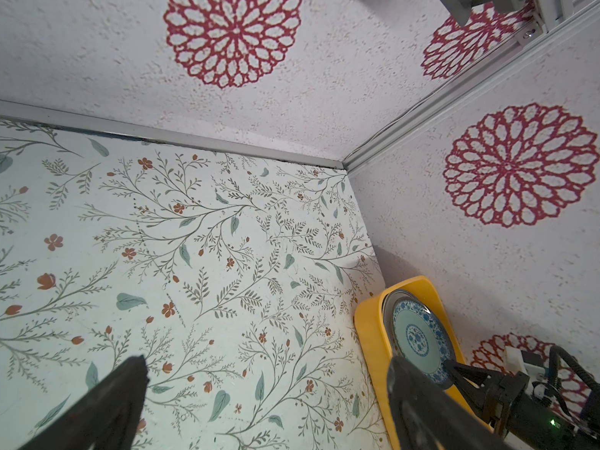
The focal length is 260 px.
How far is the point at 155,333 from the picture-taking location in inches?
11.11

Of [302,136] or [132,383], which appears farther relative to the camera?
[302,136]

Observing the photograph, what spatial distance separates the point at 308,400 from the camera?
0.391 meters

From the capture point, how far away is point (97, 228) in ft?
0.905

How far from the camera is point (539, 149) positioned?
0.511m

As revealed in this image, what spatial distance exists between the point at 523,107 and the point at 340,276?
0.437 m

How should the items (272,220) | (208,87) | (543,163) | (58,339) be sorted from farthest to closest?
(543,163)
(272,220)
(208,87)
(58,339)

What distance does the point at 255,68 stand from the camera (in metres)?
0.377

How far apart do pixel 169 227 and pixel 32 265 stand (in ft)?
0.478

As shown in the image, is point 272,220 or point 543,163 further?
point 543,163

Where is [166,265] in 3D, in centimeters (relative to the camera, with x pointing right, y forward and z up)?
(-17.7, 31.6, -5.0)

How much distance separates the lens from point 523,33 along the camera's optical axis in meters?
0.485

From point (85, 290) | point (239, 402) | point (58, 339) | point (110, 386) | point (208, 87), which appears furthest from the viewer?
point (208, 87)

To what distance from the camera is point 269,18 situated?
12.50 inches

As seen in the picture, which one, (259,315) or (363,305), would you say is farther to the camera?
(363,305)

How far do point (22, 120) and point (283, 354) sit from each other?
0.448 meters

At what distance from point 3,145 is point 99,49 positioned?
147mm

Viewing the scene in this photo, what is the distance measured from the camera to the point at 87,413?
60mm

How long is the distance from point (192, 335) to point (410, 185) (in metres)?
0.579

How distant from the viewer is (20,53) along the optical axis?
24.0 cm

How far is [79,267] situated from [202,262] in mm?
142

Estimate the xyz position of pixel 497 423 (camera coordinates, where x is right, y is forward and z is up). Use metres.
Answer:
(0.295, 0.435, -0.282)

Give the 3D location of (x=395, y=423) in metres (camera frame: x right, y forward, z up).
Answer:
(0.033, 0.095, -0.065)
